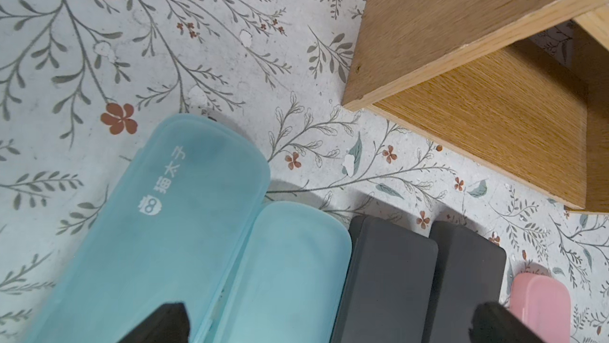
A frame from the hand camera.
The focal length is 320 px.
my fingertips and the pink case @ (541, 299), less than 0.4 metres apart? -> Yes
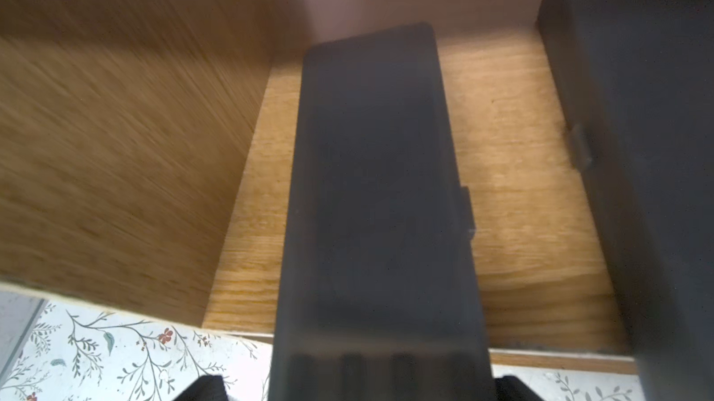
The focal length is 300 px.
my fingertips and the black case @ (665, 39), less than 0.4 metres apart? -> Yes
